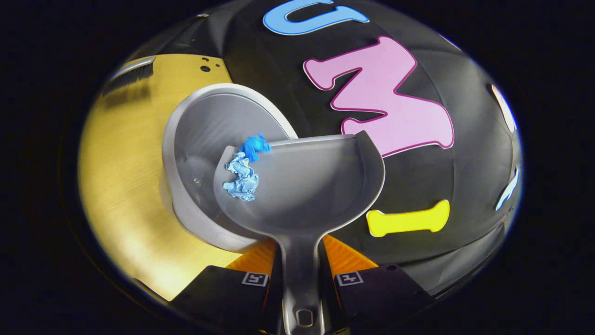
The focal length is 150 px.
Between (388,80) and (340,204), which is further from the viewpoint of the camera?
(388,80)

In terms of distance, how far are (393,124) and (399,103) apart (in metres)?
0.063

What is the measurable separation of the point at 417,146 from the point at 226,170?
39.2 centimetres

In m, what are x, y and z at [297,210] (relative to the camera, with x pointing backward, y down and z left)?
(-0.162, 0.050, 0.001)

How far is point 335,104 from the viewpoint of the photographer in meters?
0.324

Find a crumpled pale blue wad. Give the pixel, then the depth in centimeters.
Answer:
(241, 179), 17.5 centimeters

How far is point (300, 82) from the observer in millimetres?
329

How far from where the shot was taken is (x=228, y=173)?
172 mm

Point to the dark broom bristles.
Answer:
(128, 77)

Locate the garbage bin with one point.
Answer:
(204, 125)

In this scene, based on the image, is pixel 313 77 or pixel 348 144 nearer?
pixel 348 144

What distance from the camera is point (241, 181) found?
0.172 meters

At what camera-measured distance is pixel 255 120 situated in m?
0.210

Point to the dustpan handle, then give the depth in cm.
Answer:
[300, 279], 8.0 cm

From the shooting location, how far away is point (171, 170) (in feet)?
0.244

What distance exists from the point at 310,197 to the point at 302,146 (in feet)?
0.246

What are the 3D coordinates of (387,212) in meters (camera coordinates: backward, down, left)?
(-0.385, 0.145, -0.276)

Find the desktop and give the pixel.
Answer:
(125, 153)

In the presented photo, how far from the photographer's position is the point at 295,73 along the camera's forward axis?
319 mm

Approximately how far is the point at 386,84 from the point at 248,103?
0.297 m

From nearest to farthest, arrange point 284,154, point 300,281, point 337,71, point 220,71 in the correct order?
point 300,281 < point 284,154 < point 337,71 < point 220,71

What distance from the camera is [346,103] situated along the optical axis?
12.21 inches
